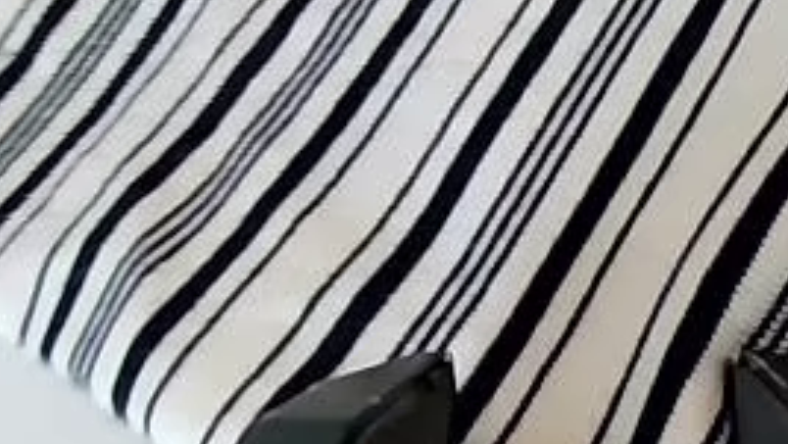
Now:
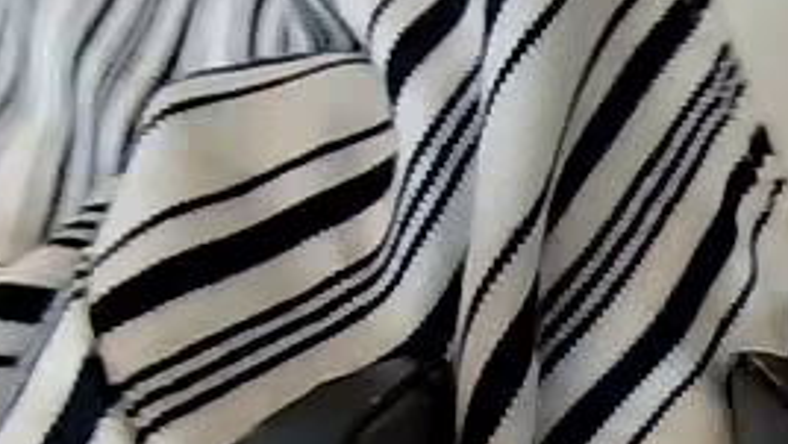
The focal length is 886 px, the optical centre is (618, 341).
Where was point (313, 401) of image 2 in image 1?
on the gripper
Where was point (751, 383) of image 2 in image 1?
on the gripper
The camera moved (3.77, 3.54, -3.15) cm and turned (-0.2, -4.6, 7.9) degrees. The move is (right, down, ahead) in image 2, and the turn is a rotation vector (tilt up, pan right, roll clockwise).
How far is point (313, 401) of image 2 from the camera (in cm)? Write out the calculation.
In image 1: it moves with the camera, so can't triangulate
Depth by eye ≈ 8.4 cm
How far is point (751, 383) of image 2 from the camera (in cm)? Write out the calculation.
In image 1: it moves with the camera, so can't triangulate
Depth by eye ≈ 8.9 cm
